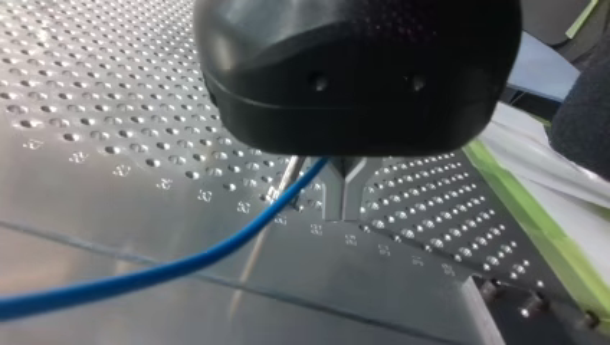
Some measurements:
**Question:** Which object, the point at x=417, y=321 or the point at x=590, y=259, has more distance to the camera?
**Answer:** point at x=590, y=259

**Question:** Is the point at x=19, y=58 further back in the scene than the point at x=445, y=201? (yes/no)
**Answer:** no

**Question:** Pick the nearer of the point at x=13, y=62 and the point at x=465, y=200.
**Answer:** point at x=13, y=62

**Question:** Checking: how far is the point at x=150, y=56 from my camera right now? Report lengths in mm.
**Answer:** 343

